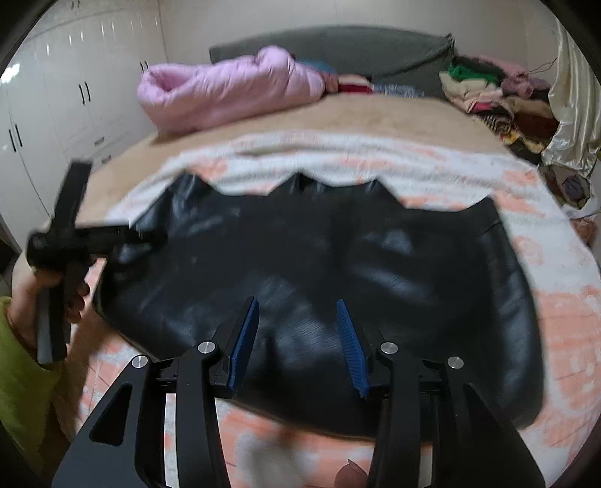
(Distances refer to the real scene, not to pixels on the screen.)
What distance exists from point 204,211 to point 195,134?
0.79 m

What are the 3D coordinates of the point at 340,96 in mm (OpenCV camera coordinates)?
(253, -915, 1177)

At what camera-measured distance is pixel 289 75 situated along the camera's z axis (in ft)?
2.75

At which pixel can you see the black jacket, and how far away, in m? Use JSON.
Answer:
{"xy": [319, 270], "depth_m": 0.212}

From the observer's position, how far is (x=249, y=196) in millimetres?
307

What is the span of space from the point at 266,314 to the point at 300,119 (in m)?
0.79

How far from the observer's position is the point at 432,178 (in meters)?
0.36

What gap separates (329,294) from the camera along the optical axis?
19.0 centimetres

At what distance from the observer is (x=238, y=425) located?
13.2 centimetres

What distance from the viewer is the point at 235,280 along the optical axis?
0.21 metres

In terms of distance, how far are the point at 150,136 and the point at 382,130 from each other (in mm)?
1365

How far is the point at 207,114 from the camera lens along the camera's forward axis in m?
0.83

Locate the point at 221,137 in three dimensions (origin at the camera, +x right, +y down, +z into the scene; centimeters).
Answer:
(-27.4, -38.7, 72.1)

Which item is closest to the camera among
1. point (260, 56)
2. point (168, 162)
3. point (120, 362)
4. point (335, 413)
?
point (335, 413)

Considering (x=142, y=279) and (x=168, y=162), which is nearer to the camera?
(x=142, y=279)

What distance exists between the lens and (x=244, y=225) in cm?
26.6

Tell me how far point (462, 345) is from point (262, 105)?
103.0 centimetres

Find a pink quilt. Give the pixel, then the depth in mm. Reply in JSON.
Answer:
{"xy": [225, 89], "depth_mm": 754}

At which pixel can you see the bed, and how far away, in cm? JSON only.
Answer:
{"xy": [375, 112], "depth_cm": 81.5}

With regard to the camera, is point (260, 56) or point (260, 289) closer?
point (260, 289)
